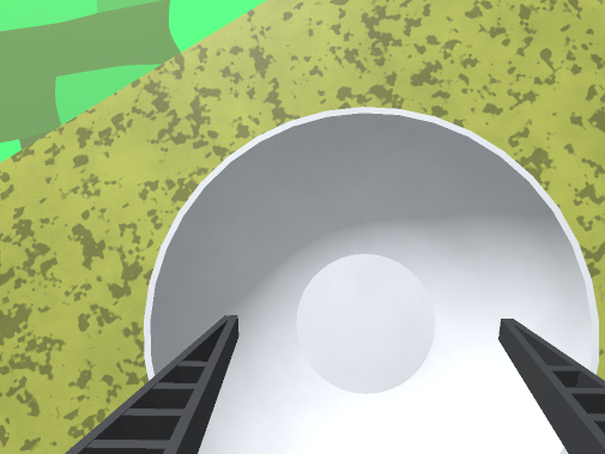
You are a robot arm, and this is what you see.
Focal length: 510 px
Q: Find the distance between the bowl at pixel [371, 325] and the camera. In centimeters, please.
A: 29 cm
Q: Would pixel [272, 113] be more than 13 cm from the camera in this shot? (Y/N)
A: Y
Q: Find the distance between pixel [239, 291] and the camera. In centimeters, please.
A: 28 cm
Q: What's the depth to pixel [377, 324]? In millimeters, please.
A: 285 mm
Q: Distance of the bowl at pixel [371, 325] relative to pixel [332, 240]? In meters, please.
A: 0.05 m
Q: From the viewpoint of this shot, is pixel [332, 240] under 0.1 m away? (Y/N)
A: N
